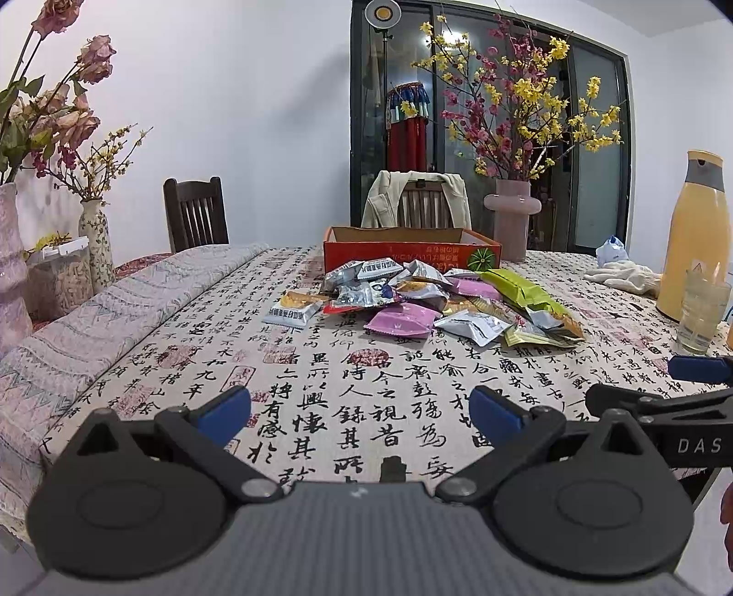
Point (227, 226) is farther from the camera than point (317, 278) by 89.9 cm.
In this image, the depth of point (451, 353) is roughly 34.5 cm.
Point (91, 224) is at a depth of 48.6 cm.
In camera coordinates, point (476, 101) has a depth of 66.7 cm.
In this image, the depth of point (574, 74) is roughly 181.0 cm.
